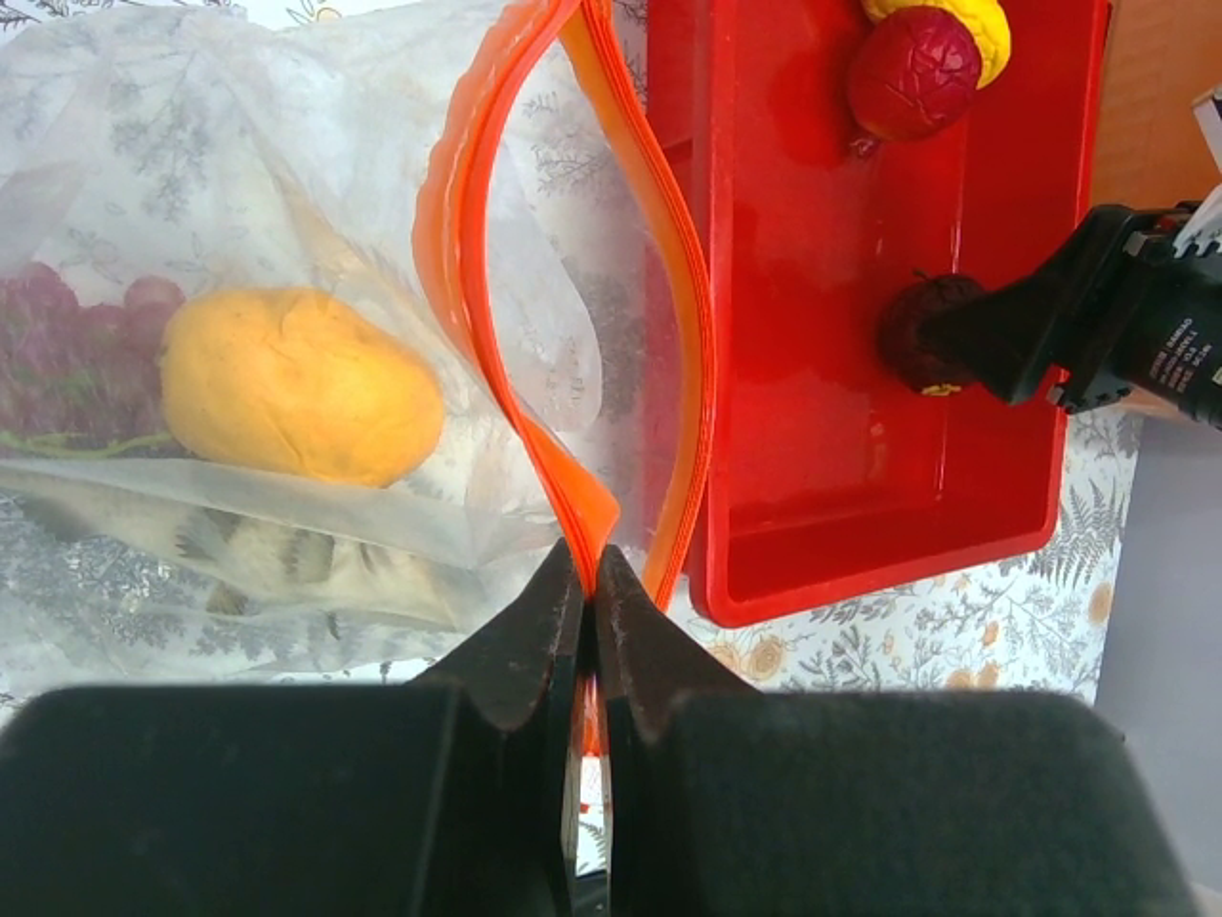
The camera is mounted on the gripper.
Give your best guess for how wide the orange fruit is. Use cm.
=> The physical width of the orange fruit comes out to 5.9 centimetres.
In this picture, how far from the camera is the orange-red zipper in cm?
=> The z-distance from the camera to the orange-red zipper is 12.8 centimetres.
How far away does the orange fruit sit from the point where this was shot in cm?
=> The distance from the camera to the orange fruit comes out to 22.4 centimetres.
